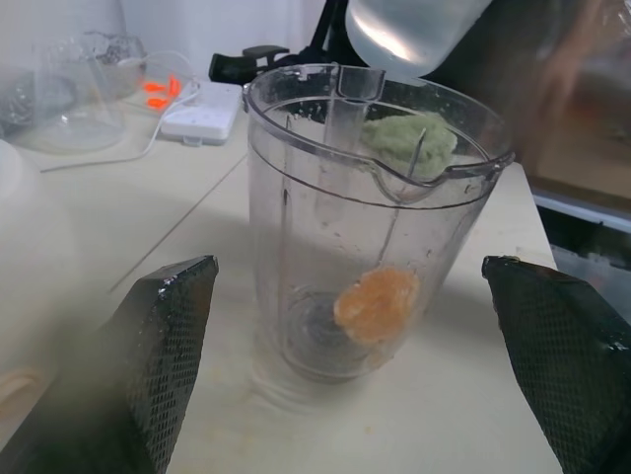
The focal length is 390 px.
the orange segment @ (376, 303) distance to camera: 196 mm
distance from camera to the point at (468, 205): 156 mm
depth reading for the point at (402, 290): 191 mm
